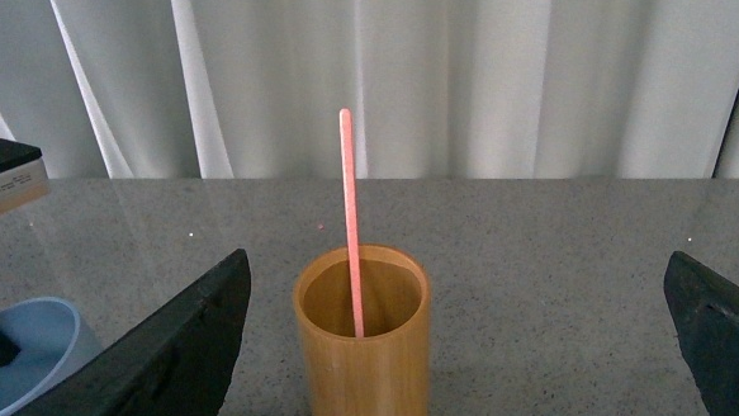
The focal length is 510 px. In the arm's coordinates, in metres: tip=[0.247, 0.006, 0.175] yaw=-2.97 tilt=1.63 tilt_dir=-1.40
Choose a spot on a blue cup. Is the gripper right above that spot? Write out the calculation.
Blue cup: pixel (39, 340)
Where the gripper would land: below the picture
Gap right in the picture ~ -0.242 m
Gap up in the picture ~ 0.145 m
Picture right, in the arm's axes = (cos(yaw), sin(yaw)) = (cos(-2.97), sin(-2.97)) = (-0.985, -0.171)
Picture up, in the arm's axes = (-sin(yaw), cos(yaw)) = (0.171, -0.985)
Move = gap right * picture right + gap up * picture up = -0.242 * (-0.985, -0.171) + 0.145 * (0.171, -0.985) = (0.263, -0.101) m
Target = tip + move = (0.247, 0.006) + (0.263, -0.101) = (0.510, -0.095) m
Distance to move = sqrt(0.263**2 + (-0.101)**2) = 0.282 m
Lined up (within 0.02 m)? 0.282 >= 0.02, so no
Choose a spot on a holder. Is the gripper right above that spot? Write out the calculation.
Holder: pixel (364, 373)
Where the gripper would land: below the picture
Gap right in the picture ~ -0.035 m
Gap up in the picture ~ 0.113 m
Picture right, in the arm's axes = (cos(yaw), sin(yaw)) = (cos(-2.97), sin(-2.97)) = (-0.985, -0.171)
Picture up, in the arm's axes = (-sin(yaw), cos(yaw)) = (0.171, -0.985)
Move = gap right * picture right + gap up * picture up = -0.035 * (-0.985, -0.171) + 0.113 * (0.171, -0.985) = (0.054, -0.105) m
Target = tip + move = (0.247, 0.006) + (0.054, -0.105) = (0.301, -0.099) m
Distance to move = sqrt(0.054**2 + (-0.105)**2) = 0.118 m
Lined up (within 0.02 m)? 0.118 >= 0.02, so no
